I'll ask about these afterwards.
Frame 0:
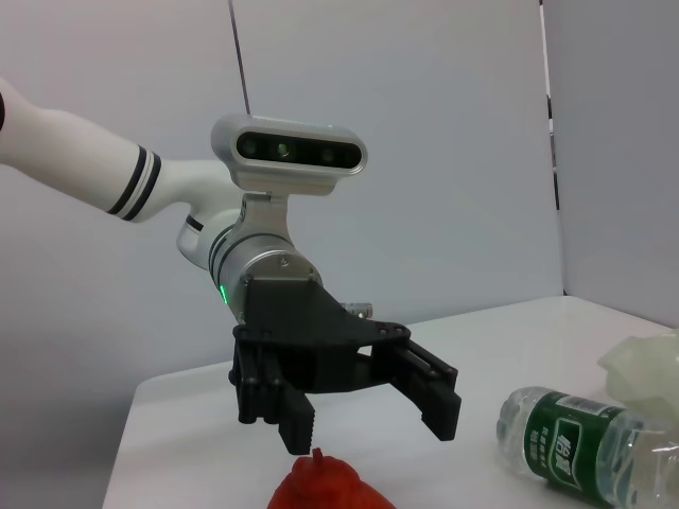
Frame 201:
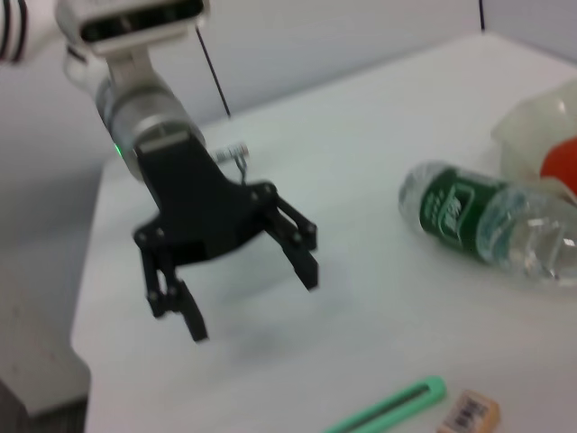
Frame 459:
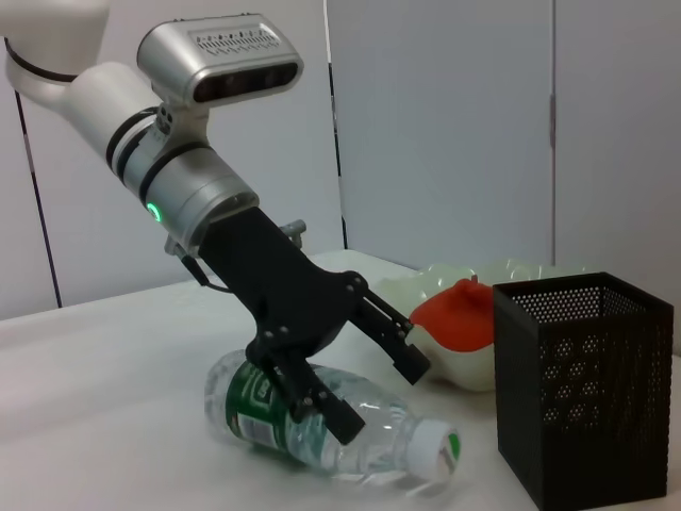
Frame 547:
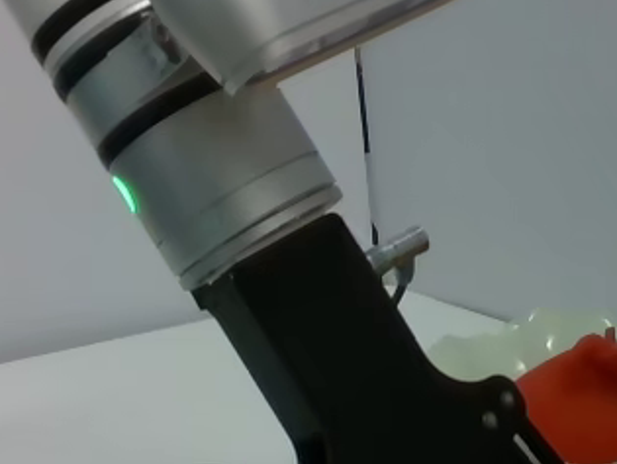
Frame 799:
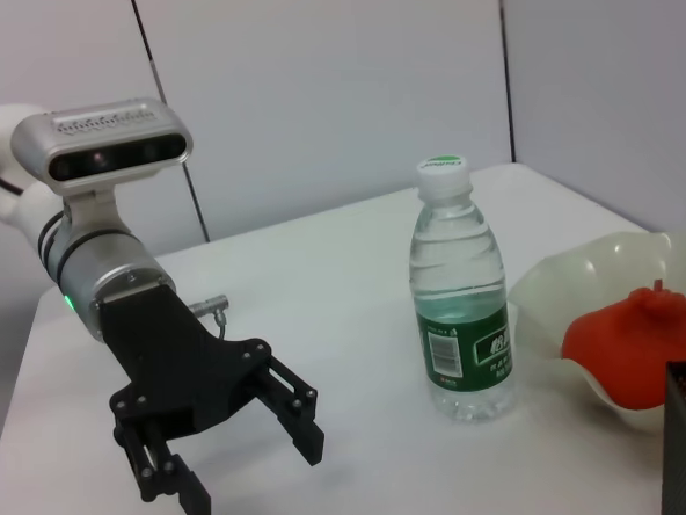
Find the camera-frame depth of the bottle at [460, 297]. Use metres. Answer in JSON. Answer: {"answer_m": 0.435}
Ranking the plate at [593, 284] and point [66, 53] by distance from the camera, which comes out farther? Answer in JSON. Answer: {"answer": "point [66, 53]"}
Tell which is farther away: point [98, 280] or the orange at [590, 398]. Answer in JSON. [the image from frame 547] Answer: {"answer": "point [98, 280]"}
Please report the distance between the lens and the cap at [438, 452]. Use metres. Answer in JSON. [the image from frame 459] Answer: {"answer_m": 0.347}
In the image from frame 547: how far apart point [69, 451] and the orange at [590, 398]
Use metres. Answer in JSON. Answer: {"answer_m": 0.309}
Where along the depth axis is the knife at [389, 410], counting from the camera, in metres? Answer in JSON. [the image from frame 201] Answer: {"answer_m": 0.330}
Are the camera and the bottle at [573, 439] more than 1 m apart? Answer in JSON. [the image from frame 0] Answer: {"answer": false}
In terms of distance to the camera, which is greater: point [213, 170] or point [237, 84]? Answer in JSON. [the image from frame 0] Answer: {"answer": "point [237, 84]"}
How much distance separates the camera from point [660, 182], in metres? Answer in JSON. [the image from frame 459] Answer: {"answer_m": 0.519}
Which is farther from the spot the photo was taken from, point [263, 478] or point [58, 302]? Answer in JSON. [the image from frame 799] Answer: {"answer": "point [58, 302]"}
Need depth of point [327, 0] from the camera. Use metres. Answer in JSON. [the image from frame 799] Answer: {"answer_m": 0.785}
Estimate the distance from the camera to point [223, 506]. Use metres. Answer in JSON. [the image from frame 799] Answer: {"answer_m": 0.450}
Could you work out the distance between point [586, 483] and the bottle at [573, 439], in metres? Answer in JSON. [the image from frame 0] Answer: {"answer_m": 0.027}
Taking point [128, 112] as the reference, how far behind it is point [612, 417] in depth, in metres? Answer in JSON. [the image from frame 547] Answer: {"answer_m": 0.172}
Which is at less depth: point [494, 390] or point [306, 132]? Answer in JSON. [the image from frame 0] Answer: {"answer": "point [306, 132]"}
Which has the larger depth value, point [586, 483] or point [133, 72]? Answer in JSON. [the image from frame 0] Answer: {"answer": "point [133, 72]"}
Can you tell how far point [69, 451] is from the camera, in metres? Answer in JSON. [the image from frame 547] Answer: {"answer_m": 0.665}
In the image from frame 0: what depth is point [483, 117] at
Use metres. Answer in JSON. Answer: {"answer_m": 0.868}
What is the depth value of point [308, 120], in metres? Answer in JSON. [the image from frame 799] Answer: {"answer_m": 0.838}
